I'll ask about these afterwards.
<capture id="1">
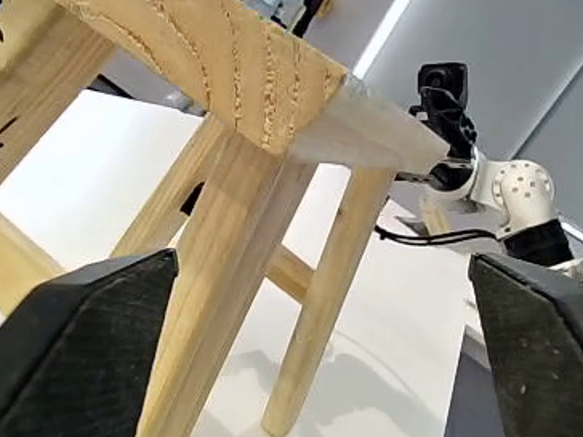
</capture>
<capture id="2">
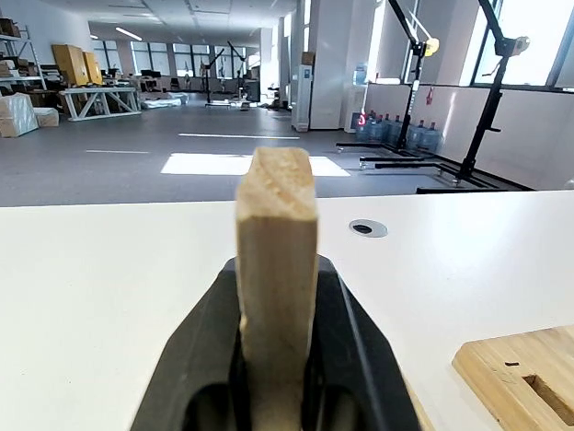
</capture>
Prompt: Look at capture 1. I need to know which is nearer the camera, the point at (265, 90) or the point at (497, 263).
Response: the point at (497, 263)

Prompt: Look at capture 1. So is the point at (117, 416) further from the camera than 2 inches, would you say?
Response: yes

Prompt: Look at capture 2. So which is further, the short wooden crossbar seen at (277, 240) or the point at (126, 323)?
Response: the point at (126, 323)

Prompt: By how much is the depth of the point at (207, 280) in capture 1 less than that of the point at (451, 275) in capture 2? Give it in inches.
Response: 6.2 inches

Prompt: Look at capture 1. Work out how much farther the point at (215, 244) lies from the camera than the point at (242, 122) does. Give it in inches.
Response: about 1.2 inches

